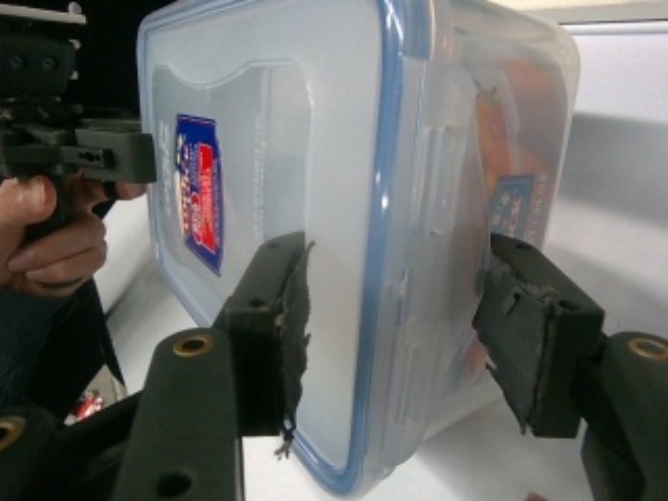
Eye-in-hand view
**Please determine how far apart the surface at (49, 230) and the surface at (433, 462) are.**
24.6 cm

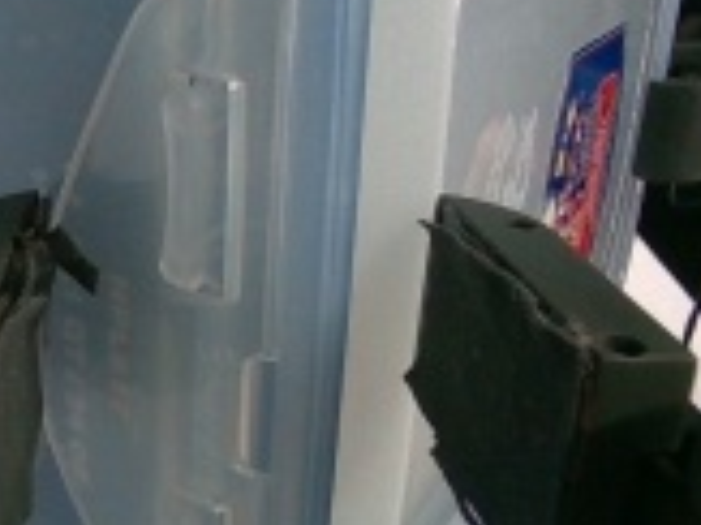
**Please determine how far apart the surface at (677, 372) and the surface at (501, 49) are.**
9.9 cm

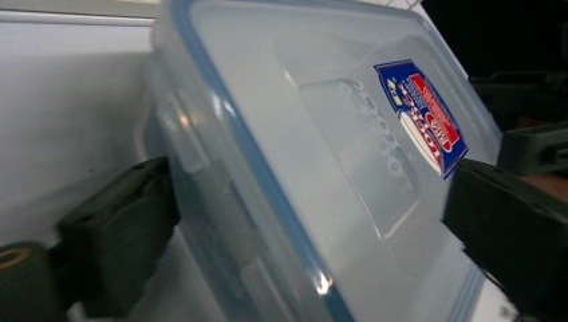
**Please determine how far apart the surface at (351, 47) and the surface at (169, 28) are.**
6.8 cm

